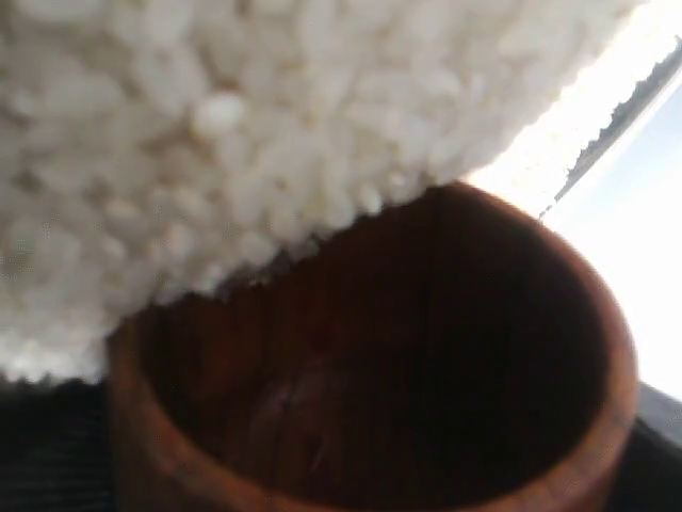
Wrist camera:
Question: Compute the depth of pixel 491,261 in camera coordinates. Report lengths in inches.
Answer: 3.9in.

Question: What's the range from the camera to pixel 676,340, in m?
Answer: 0.373m.

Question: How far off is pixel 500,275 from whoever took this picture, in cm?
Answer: 9.9cm.

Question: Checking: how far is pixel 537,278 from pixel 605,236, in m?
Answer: 0.347m.

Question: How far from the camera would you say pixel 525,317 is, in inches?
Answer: 3.7in.

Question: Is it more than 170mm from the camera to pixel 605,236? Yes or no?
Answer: Yes.

